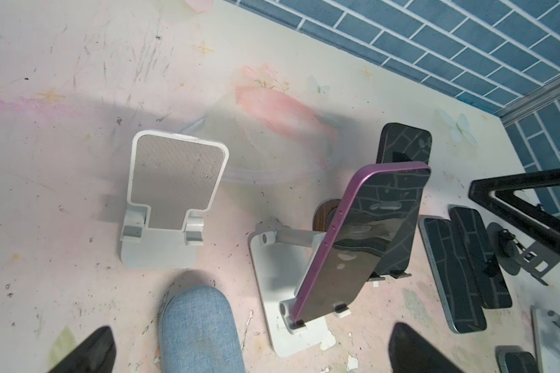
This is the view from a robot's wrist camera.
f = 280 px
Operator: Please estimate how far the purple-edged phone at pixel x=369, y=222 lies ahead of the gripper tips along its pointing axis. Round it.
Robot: About 4 inches, forward only.
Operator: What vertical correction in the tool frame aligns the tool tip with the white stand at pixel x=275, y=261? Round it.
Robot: It's 5 inches down in the gripper's frame.
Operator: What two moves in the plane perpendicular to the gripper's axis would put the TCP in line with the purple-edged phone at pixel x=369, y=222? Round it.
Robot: It's 3 inches right and 1 inch down.
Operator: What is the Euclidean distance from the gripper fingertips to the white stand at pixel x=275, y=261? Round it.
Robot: 8 inches.
